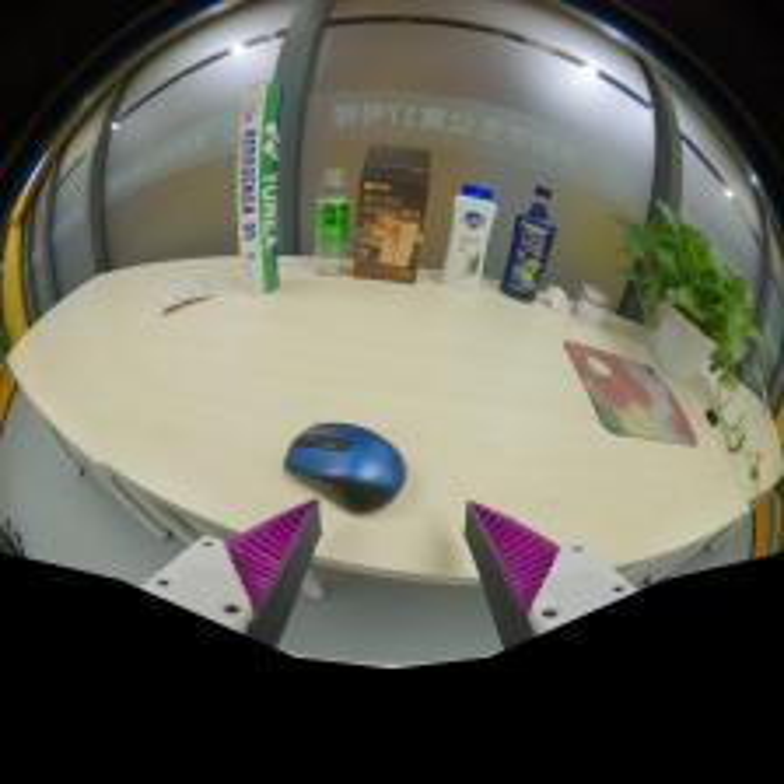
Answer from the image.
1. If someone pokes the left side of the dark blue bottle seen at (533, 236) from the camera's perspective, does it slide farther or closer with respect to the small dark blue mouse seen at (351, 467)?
farther
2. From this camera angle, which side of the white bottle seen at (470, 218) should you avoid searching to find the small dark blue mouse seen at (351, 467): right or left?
right
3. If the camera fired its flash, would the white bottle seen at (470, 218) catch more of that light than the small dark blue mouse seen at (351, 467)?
no
